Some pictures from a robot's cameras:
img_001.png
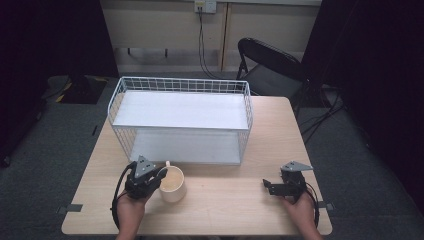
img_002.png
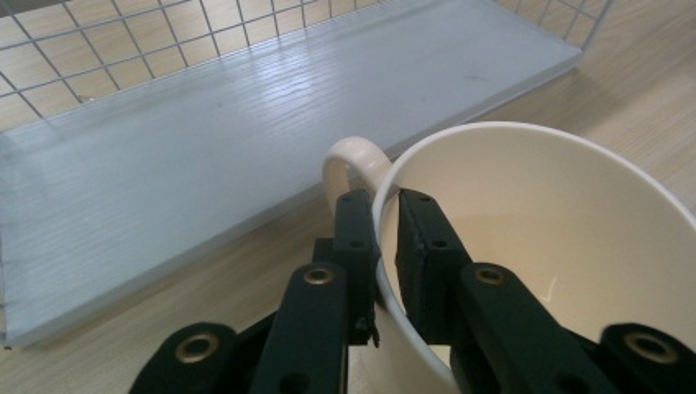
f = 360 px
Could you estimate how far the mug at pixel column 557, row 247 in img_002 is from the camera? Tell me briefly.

It's roughly 166 mm from the lens.

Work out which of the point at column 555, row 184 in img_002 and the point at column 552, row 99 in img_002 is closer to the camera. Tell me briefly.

The point at column 555, row 184 in img_002 is nearer the lens.

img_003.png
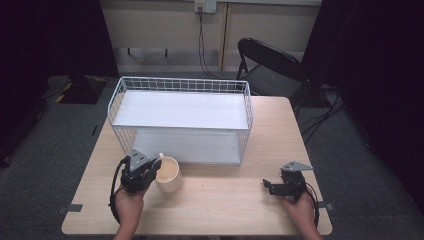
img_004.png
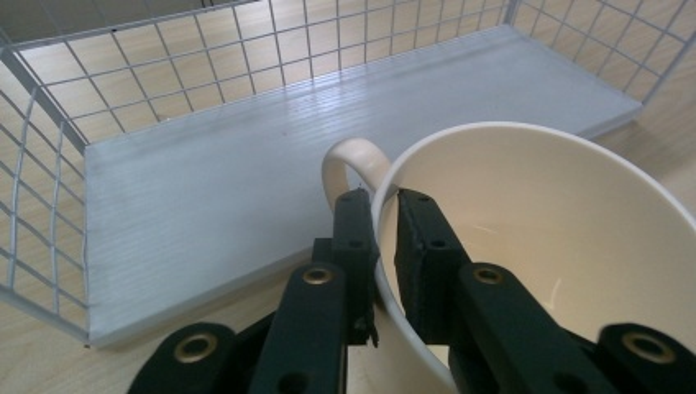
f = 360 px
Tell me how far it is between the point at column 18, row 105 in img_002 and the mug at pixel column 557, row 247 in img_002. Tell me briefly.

I get 372 mm.

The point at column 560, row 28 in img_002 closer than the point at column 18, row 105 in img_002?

No.

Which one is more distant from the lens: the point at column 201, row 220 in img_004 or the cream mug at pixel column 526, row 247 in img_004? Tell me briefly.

The point at column 201, row 220 in img_004 is the more distant one.

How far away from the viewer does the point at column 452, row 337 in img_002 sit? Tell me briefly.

About 79 mm from the camera.

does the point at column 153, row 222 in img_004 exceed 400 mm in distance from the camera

No.

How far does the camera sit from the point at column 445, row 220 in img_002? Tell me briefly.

Somewhere near 89 mm.

